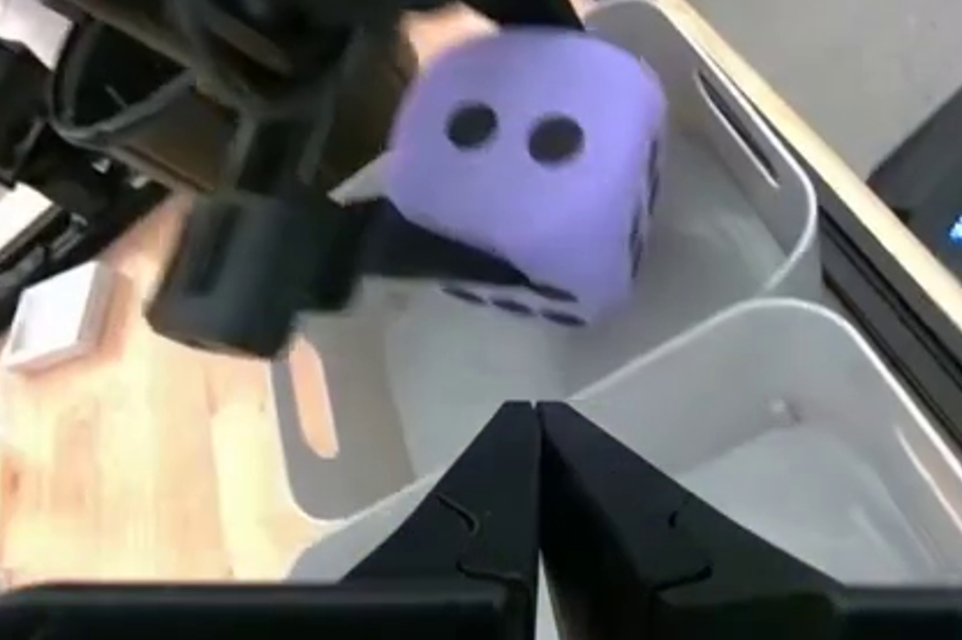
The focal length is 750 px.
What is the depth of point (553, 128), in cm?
22.2
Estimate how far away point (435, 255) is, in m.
0.203
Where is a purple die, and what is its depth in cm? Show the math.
Pixel: (526, 155)
Edge pixels: (391, 144), (652, 193)
Size in pixels = √((652 - 391)² + (193 - 144)²) = 266 px
Actual size ≈ 8.4 cm
Distance = focal length · actual size / size in pixels = 750 · 8.4 / 266 = 23.7 cm
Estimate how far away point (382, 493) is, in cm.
30.3
